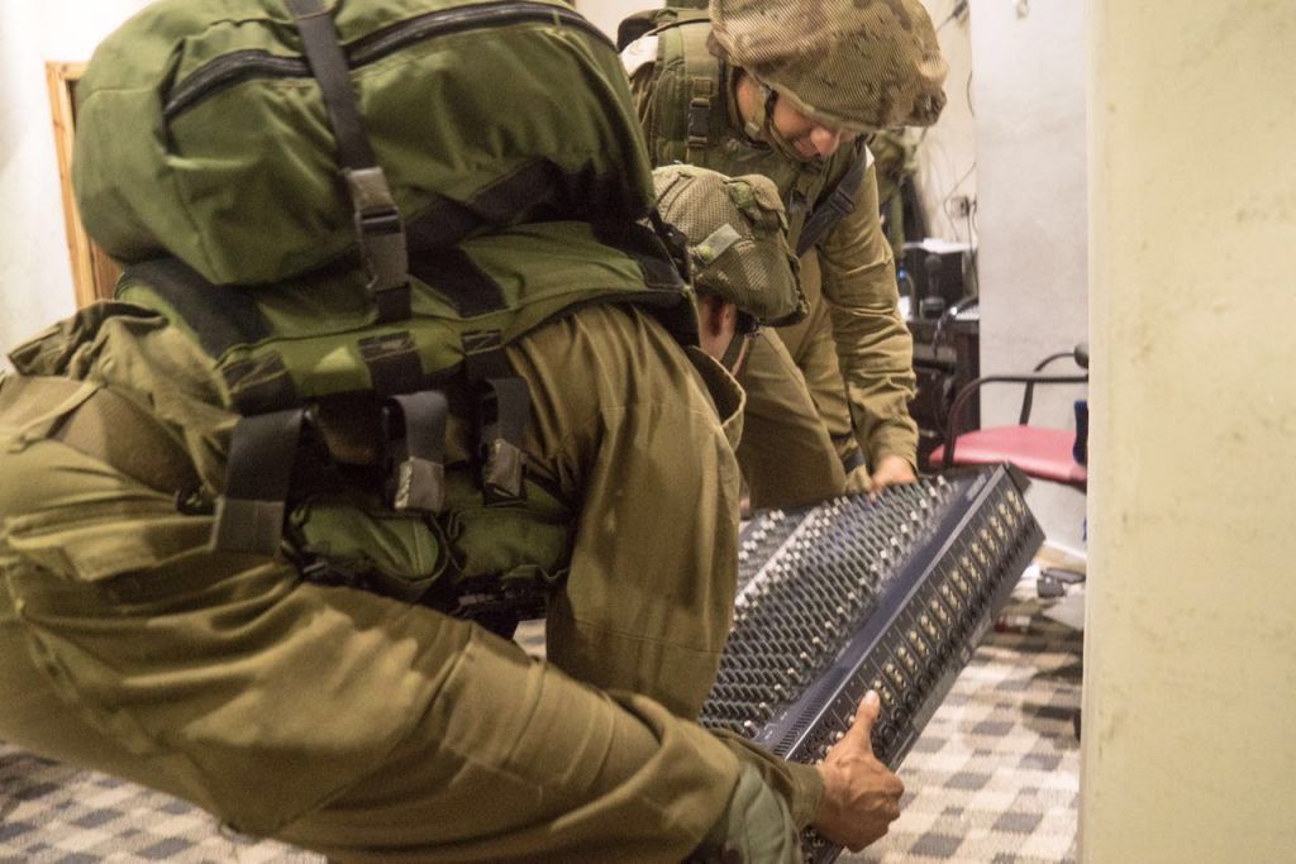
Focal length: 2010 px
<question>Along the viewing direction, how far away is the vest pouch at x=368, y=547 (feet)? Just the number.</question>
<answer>6.8</answer>
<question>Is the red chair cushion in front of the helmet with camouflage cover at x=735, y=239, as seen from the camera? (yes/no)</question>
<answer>no</answer>
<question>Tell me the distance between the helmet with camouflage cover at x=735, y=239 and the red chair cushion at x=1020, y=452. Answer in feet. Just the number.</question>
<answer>7.7</answer>
